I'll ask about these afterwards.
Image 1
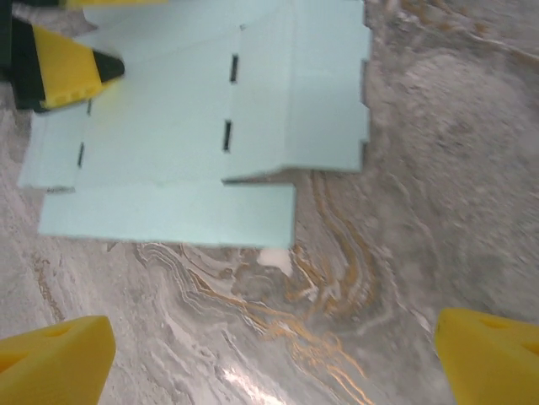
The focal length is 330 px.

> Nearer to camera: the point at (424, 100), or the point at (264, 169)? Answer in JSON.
{"result": "point at (424, 100)"}
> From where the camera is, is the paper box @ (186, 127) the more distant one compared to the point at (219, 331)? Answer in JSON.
{"result": true}
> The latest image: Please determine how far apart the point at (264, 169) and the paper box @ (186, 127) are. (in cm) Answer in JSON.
{"result_cm": 7.2}
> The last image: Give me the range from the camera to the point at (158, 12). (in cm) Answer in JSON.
{"result_cm": 25.8}
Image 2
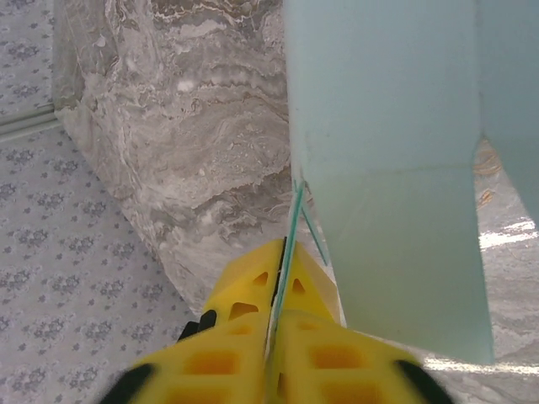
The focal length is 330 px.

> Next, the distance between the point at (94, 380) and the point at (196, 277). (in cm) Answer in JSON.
{"result_cm": 28.5}
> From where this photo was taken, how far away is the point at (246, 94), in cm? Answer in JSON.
{"result_cm": 33.0}
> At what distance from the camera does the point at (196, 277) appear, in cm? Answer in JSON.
{"result_cm": 62.2}
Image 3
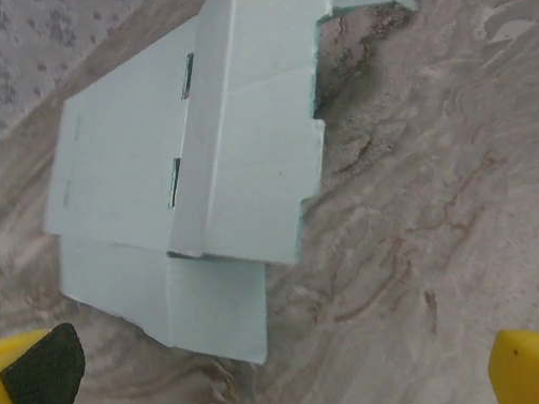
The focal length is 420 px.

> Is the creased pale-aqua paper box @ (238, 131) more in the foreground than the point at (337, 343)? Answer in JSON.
{"result": true}
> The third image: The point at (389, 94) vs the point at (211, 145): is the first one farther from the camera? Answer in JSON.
{"result": true}
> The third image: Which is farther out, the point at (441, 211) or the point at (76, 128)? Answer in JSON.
{"result": "point at (76, 128)"}
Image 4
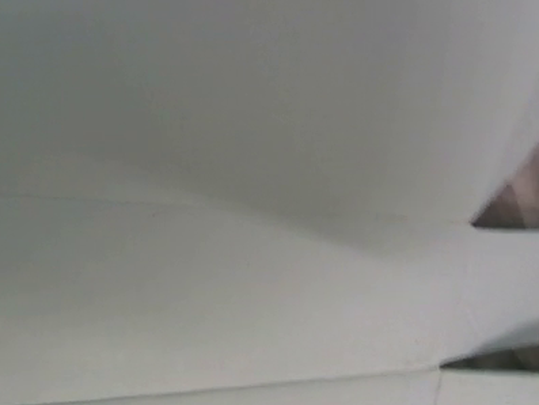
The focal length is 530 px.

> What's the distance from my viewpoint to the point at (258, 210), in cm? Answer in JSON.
{"result_cm": 11.1}
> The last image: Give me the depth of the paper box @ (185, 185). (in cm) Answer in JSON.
{"result_cm": 10.2}
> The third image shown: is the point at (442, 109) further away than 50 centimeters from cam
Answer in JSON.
{"result": false}
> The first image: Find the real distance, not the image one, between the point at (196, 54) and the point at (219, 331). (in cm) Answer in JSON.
{"result_cm": 18.5}
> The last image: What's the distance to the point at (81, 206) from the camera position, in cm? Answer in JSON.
{"result_cm": 9.3}
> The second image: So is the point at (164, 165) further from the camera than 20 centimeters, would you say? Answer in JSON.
{"result": true}
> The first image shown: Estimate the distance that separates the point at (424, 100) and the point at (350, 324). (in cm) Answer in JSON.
{"result_cm": 11.4}
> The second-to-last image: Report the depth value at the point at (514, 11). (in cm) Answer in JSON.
{"result_cm": 32.9}
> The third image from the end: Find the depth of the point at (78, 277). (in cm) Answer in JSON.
{"result_cm": 67.7}
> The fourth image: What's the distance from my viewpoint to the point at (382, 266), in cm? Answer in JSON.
{"result_cm": 13.0}
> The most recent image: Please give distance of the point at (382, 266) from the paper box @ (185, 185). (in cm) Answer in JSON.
{"result_cm": 5.5}
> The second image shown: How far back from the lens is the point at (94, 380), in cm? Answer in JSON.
{"result_cm": 62.9}
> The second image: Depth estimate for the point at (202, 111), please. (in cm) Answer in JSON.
{"result_cm": 38.6}
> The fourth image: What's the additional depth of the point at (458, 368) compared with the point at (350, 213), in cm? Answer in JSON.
{"result_cm": 2.8}
